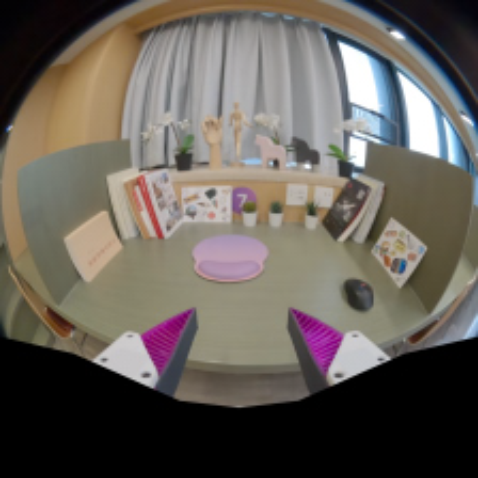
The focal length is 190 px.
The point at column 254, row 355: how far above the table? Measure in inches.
0.0
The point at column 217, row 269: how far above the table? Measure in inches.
0.6
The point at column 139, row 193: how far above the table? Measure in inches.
7.1
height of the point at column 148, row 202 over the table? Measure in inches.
5.6
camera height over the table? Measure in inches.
12.1
